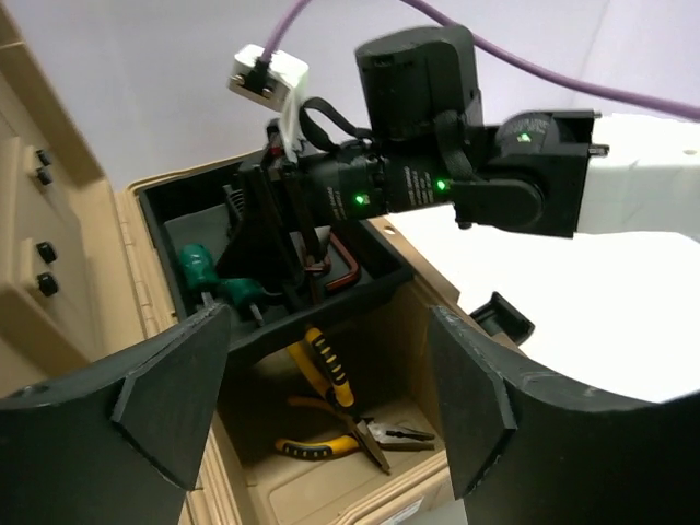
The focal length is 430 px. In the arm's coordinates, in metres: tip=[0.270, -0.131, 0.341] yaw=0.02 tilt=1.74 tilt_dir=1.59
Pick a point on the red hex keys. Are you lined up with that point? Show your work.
Red hex keys: at (354, 265)
Going straight down, the gripper lands: below the image
Offset right in the image ≈ 0.020 m
Offset up in the image ≈ 0.237 m
Image right, in the arm's axes = (cos(yaw), sin(yaw)) = (cos(0.02), sin(0.02)) = (1.000, 0.020)
Image up, in the arm's axes = (-sin(yaw), cos(yaw)) = (-0.020, 1.000)
Move = offset right × image right + offset up × image up = 0.020 × (1.000, 0.020) + 0.237 × (-0.020, 1.000) = (0.015, 0.237) m
Target = tip + move = (0.270, -0.131) + (0.015, 0.237) = (0.285, 0.106) m
Distance to move = √(0.015² + 0.237²) = 0.237 m
Lined up (within 0.02 m)? 0.237 ≥ 0.02, so no
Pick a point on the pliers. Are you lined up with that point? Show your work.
Pliers: at (346, 445)
Going straight down, the gripper lands: below the image
Offset right in the image ≈ 0.012 m
Offset up in the image ≈ 0.107 m
Image right, in the arm's axes = (cos(yaw), sin(yaw)) = (cos(0.02), sin(0.02)) = (1.000, 0.020)
Image up, in the arm's axes = (-sin(yaw), cos(yaw)) = (-0.020, 1.000)
Move = offset right × image right + offset up × image up = 0.012 × (1.000, 0.020) + 0.107 × (-0.020, 1.000) = (0.010, 0.107) m
Target = tip + move = (0.270, -0.131) + (0.010, 0.107) = (0.280, -0.024) m
Distance to move = √(0.010² + 0.107²) = 0.107 m
Lined up (within 0.02 m)? 0.107 ≥ 0.02, so no
